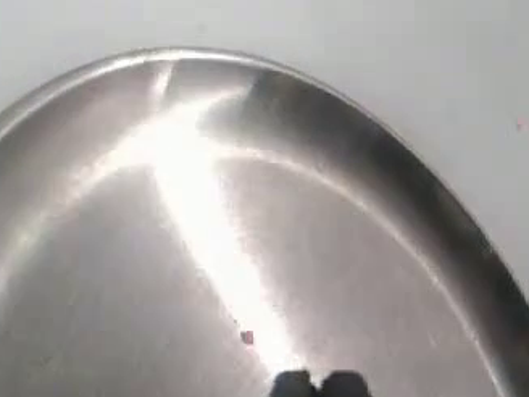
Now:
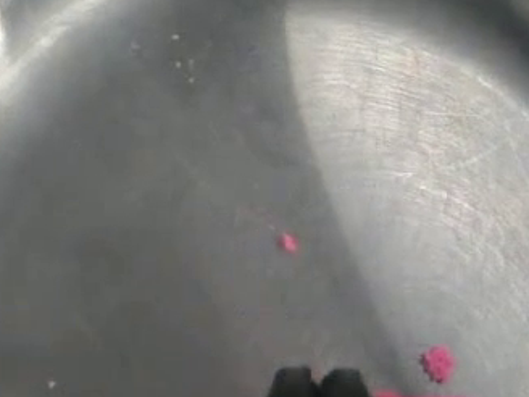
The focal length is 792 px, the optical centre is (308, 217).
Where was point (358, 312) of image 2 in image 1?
out of view
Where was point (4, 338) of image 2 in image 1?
[26, 369]
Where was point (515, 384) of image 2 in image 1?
out of view
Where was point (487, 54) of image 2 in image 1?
[400, 222]
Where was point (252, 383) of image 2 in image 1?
out of view
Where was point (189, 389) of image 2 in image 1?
out of view
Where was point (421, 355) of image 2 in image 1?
out of view
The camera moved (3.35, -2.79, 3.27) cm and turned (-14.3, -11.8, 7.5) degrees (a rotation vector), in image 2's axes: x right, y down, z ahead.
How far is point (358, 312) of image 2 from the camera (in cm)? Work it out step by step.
Match in image 1: out of view, so can't triangulate
Estimated depth ≈ 18.4 cm
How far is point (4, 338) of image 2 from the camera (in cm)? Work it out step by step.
Match in image 1: (26, 369)
Lens distortion: small
With the camera's turn undone = (26, 369) rotated by (14.3, 11.8, -7.5) degrees = (211, 190)
Disparity in x = 211 - 4 = 207 px
Pixels from centre = 211 - 308 = -97 px
Depth = (focal length · move right - pixels from centre · move ahead) / disparity = (792 · 3.35 - (-97) · 3.27) / 207 = (2653.2 - (-317.19)) / 207 = 2970.39 / 207 = 14.3 cm
